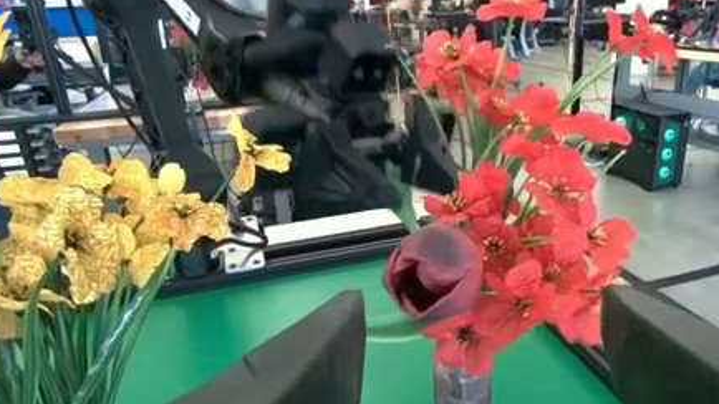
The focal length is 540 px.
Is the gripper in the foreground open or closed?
It is open.
Approach-axis distance from fingertips to the maroon bud at (x=431, y=272), please.
To be level with the maroon bud at (x=431, y=272), the gripper must still advance 8 cm.
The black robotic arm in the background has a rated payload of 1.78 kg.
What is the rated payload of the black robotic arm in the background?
The rated payload of the black robotic arm is 1.78 kg.
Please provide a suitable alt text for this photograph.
A robot gripper faces red and yellow artificial flowers above a green work surface, with a black robotic arm behind them.
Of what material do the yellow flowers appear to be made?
Apparently fabric.
